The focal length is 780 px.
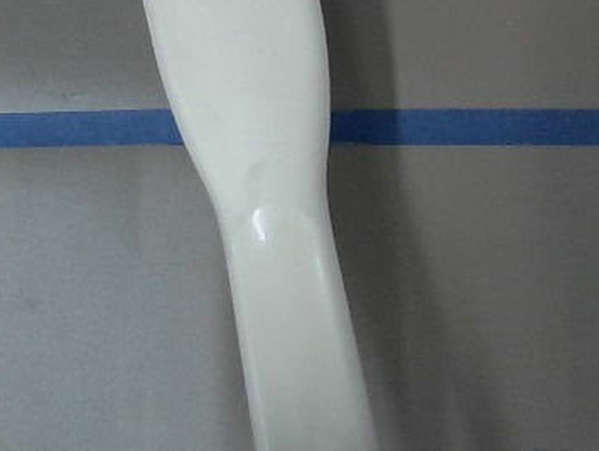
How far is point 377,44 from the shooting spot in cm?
22.1

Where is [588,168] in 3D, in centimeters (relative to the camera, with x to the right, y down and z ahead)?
(7.9, -1.6, 22.3)

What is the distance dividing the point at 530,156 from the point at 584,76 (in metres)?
0.026

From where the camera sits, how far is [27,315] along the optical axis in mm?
222

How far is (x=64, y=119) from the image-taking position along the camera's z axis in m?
0.220

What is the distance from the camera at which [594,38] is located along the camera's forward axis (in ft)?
0.727

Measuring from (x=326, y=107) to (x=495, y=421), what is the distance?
10.8 cm

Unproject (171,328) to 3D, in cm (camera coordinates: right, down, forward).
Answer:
(-3.7, 2.9, 22.3)

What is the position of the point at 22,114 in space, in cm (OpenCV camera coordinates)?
(-8.0, -3.2, 21.9)

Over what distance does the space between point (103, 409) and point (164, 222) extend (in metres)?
0.057

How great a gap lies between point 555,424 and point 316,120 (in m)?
0.118

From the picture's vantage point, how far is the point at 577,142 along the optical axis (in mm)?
223

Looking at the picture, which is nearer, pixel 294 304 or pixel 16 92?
pixel 294 304

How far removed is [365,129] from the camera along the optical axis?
0.726ft

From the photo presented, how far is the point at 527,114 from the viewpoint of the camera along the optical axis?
0.222 meters

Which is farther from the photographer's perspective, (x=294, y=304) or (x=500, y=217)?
(x=500, y=217)

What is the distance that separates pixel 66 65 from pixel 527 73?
0.129m

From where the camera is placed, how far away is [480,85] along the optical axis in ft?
0.727

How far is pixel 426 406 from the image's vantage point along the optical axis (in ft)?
0.739

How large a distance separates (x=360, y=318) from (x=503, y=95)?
73 millimetres
